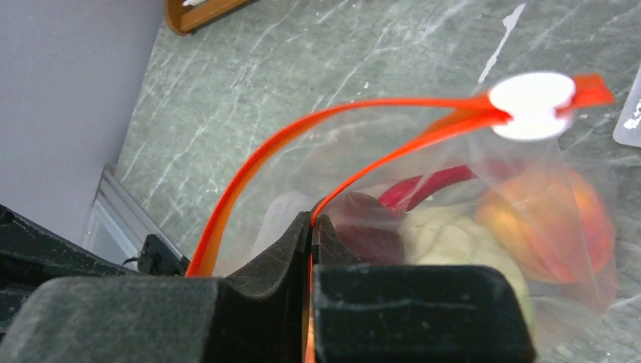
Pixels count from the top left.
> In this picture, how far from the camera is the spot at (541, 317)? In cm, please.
24.4cm
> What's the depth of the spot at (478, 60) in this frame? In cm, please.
28.0cm
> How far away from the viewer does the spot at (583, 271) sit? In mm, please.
228mm
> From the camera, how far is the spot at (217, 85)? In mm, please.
456mm
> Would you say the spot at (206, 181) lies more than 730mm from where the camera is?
No
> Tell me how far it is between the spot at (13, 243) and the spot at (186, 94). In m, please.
0.421m
